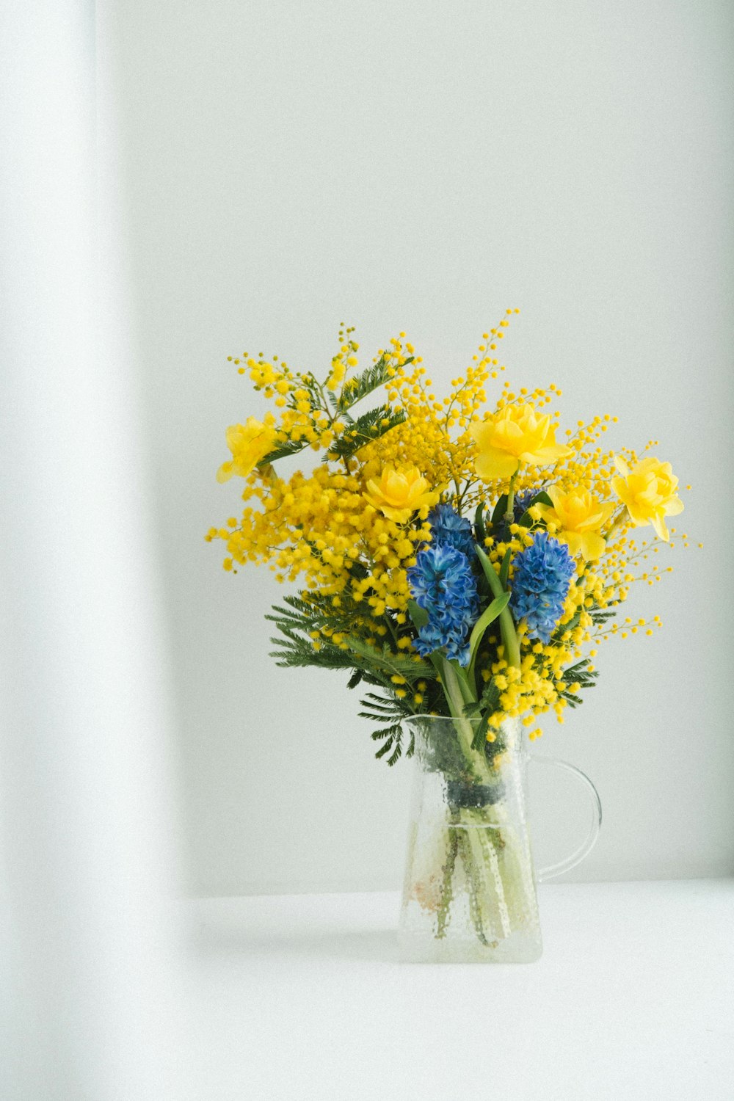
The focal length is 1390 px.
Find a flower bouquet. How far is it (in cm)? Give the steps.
Pixel: (448, 592)
Edges: (399, 337), (518, 958)
Size in pixels = √((518 - 399)² + (958 - 337)²) = 632 px
Physical size ≈ 47.8 cm
Distance = focal length · physical size / size in pixels = 1390 · 47.8 / 632 = 105.1 cm
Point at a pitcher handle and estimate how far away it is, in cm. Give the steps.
Pixel: (592, 821)
Edges: (568, 871), (575, 765)
Size in pixels = √((575 - 568)² + (871 - 765)²) = 106 px
Physical size ≈ 8.4 cm
Distance = focal length · physical size / size in pixels = 1390 · 8.4 / 106 = 110.2 cm
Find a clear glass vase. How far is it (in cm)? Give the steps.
Pixel: (475, 848)
Edges: (473, 960), (478, 720)
Size in pixels = √((478 - 473)² + (960 - 720)²) = 240 px
Physical size ≈ 18.2 cm
Distance = focal length · physical size / size in pixels = 1390 · 18.2 / 240 = 105.4 cm
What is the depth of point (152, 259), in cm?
124.0
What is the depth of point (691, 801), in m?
1.299
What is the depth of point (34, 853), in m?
0.500
